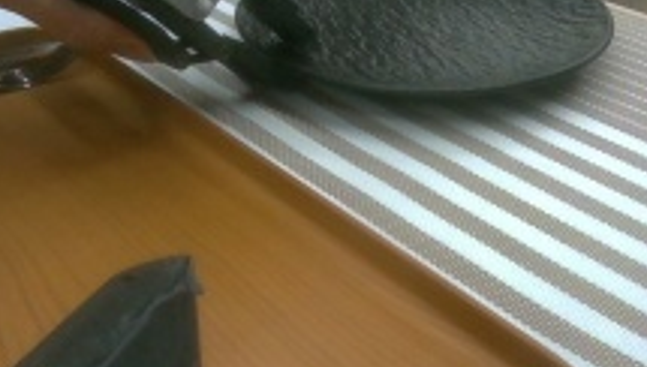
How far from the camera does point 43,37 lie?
1.267 ft

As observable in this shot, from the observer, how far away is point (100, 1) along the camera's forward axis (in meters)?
0.267

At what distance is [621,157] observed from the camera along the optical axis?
28.9 centimetres

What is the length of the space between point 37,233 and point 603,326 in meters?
0.207

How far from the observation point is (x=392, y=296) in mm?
219

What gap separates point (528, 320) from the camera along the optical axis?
21.2 centimetres

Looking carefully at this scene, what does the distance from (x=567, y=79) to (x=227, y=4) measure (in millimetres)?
221

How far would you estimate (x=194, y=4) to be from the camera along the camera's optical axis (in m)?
0.258

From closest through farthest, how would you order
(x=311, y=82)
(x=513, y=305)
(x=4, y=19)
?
(x=513, y=305) → (x=311, y=82) → (x=4, y=19)

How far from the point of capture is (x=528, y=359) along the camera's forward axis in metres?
0.186

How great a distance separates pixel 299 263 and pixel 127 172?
9.4cm

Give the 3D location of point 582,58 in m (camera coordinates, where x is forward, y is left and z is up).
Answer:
(0.322, -0.128, 0.062)

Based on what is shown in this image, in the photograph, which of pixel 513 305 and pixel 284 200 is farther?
pixel 284 200

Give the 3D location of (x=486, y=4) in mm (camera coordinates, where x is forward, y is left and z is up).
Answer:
(404, -100, 108)

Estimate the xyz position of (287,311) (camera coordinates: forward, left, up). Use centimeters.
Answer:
(21.6, 1.2, -4.3)

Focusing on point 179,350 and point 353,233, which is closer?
point 179,350

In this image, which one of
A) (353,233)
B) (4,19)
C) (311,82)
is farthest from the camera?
(4,19)

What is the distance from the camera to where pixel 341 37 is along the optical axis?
37.4 centimetres

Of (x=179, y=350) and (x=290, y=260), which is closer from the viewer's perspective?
(x=179, y=350)

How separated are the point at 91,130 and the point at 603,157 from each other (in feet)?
0.765

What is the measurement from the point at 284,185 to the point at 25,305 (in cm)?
10.2

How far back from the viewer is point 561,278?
8.95 inches

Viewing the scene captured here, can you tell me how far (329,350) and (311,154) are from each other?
116 millimetres
